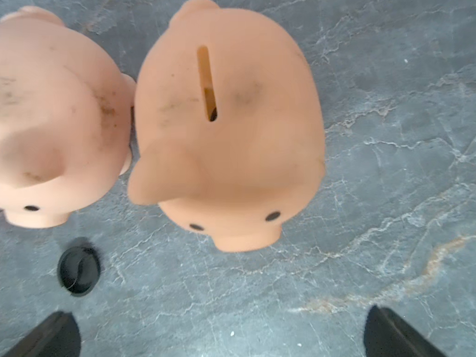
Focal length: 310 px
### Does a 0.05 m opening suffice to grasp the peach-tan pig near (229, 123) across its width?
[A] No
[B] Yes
A

